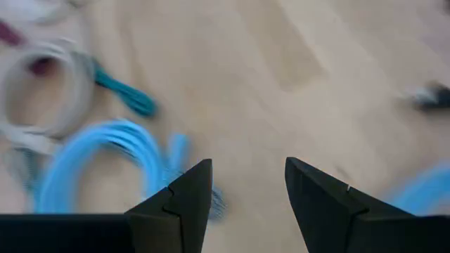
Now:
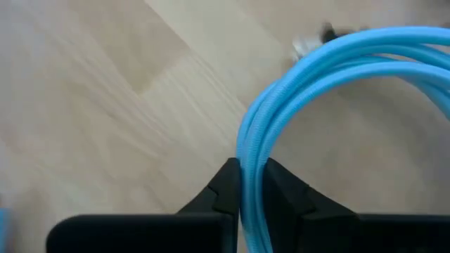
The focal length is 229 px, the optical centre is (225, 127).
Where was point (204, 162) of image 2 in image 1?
[319, 151]
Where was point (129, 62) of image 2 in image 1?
[282, 72]
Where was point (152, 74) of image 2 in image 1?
[296, 84]
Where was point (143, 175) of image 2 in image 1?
[274, 146]
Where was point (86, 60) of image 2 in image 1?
[252, 63]
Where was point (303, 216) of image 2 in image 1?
on the gripper
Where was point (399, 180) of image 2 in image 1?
out of view
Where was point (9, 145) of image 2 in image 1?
[191, 102]
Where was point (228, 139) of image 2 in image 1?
[340, 141]
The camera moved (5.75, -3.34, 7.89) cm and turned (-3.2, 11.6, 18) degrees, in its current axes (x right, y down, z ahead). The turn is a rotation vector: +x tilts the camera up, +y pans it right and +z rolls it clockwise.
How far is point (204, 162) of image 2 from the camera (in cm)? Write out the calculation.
Same point in image 1: (319, 151)
Lens distortion: small
Without the rotation = (319, 151) rotated by (3.2, -11.6, -18) degrees = (270, 116)
Parallax in x = 270 − 204 = 66 px
Pixels from centre = 270 − 225 = 45 px
Depth = (focal length × move right − pixels from centre × move ahead) / parallax = (229 × 5.75 − 45 × 7.89) / 66 = (1316.75 − 355.05) / 66 = 961.7 / 66 = 14.6 cm
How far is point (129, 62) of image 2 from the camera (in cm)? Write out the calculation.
Same point in image 1: (282, 72)
Lens distortion: small
Without the rotation = (282, 72) rotated by (3.2, -11.6, -18) degrees = (214, 52)
Parallax in x = 214 − 129 = 85 px
Pixels from centre = 214 − 225 = -11 px
Depth = (focal length × move right − pixels from centre × move ahead) / parallax = (229 × 5.75 − (-11) × 7.89) / 85 = (1316.75 − (-86.79)) / 85 = 1403.54 / 85 = 16.5 cm
